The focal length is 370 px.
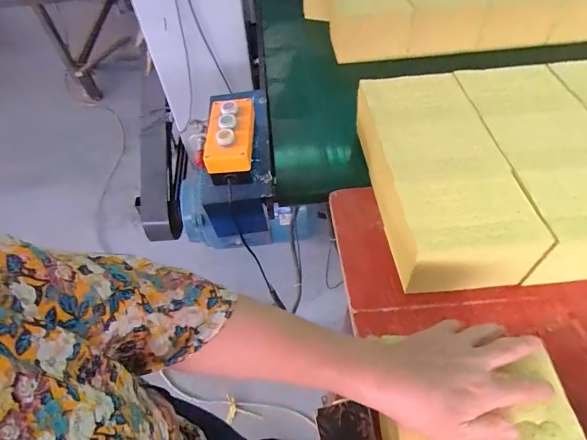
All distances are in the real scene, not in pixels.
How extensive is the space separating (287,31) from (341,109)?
318 millimetres

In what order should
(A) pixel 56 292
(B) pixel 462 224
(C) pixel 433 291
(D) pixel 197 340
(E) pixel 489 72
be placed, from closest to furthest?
(A) pixel 56 292 → (D) pixel 197 340 → (B) pixel 462 224 → (C) pixel 433 291 → (E) pixel 489 72

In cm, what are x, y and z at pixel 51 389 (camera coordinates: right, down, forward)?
(-13.4, 9.4, 20.2)

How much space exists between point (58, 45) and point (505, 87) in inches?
76.33

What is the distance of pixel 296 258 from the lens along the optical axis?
1.312 meters

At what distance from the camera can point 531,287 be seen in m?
0.527

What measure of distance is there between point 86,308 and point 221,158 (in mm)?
366

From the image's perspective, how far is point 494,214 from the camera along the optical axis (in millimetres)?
480

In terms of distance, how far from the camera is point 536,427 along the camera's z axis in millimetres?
334

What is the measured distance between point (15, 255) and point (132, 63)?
1.953m

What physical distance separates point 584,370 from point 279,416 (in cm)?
93.9

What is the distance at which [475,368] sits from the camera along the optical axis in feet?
1.084

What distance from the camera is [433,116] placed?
0.572m

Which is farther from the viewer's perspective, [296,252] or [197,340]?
[296,252]

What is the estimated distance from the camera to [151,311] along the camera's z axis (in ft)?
1.003

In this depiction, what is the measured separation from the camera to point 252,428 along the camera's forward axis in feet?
3.861

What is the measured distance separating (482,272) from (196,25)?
1028 mm

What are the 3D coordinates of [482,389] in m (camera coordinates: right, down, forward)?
(0.157, 0.141, 0.315)

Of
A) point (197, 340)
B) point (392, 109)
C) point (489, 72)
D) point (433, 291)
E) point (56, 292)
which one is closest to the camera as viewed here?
point (56, 292)

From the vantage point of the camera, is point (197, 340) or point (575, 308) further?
point (575, 308)

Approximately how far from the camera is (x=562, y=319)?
499 millimetres

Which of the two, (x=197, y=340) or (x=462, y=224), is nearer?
(x=197, y=340)

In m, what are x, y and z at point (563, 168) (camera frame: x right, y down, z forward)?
(0.368, -0.071, 0.519)
